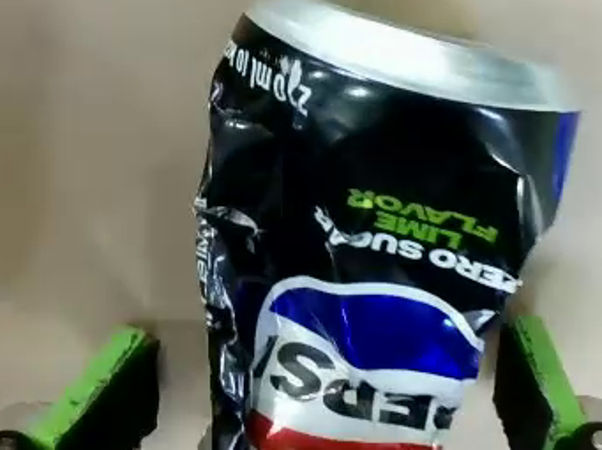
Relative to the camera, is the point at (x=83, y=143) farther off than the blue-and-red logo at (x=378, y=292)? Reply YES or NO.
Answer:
YES
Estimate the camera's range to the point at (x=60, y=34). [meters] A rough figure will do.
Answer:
0.12 m
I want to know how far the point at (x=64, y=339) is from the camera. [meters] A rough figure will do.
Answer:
0.14 m
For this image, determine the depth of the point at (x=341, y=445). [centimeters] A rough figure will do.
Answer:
10 cm
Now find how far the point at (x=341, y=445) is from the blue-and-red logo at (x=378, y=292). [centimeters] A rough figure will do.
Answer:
3 cm
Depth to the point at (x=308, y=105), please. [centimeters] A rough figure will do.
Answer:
9 cm
